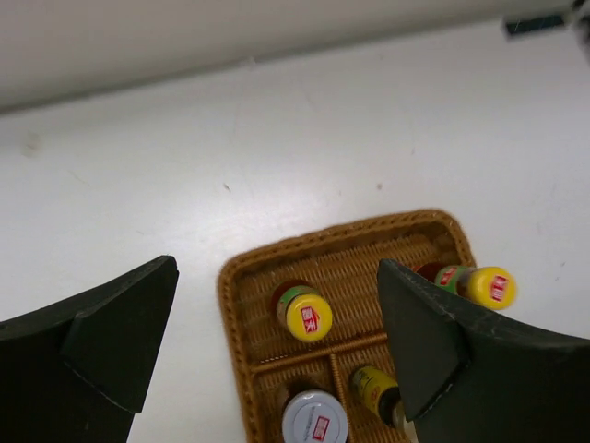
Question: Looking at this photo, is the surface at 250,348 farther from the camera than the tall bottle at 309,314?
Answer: Yes.

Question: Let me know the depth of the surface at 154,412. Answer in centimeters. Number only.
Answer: 42.0

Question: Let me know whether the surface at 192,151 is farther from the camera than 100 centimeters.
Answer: No.

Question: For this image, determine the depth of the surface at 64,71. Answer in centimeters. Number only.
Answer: 45.7

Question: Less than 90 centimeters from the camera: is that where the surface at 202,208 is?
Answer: Yes.

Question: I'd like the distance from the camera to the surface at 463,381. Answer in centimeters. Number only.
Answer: 7.6

